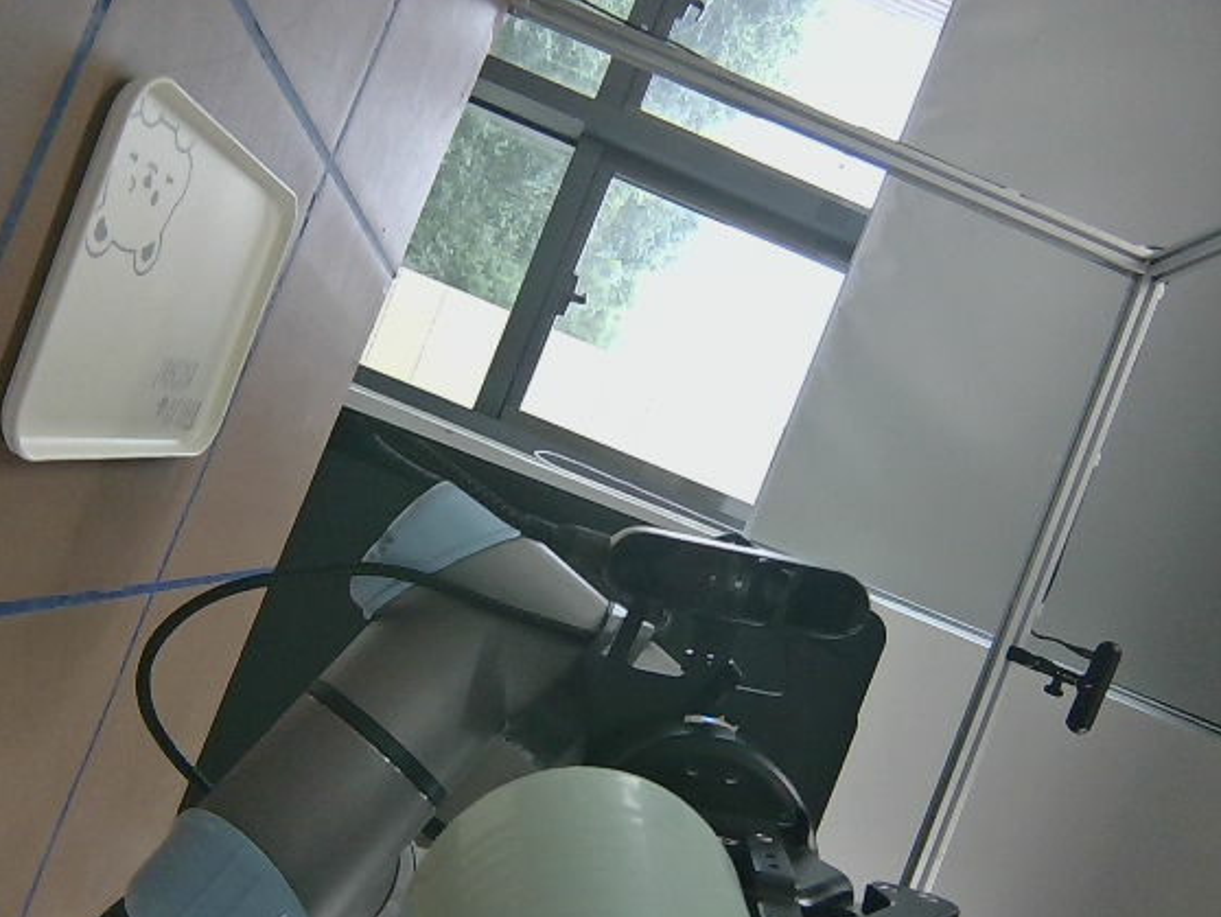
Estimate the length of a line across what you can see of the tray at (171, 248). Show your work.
True size ~ 22.5 cm
Edge pixels: (95, 458), (218, 126)
Size in pixels = sqrt((218 - 95)**2 + (458 - 126)**2) = 354 px
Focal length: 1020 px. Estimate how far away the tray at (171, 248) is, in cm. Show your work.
Depth = focal length * true size / size in pixels = 1020 * 22.5 / 354 = 64.8 cm
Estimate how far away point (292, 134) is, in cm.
78.1
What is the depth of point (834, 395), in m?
2.470
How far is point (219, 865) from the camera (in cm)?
36.3
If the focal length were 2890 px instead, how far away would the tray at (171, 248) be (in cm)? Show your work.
Depth = focal length * true size / size in pixels = 2890 * 22.5 / 354 = 183.7 cm
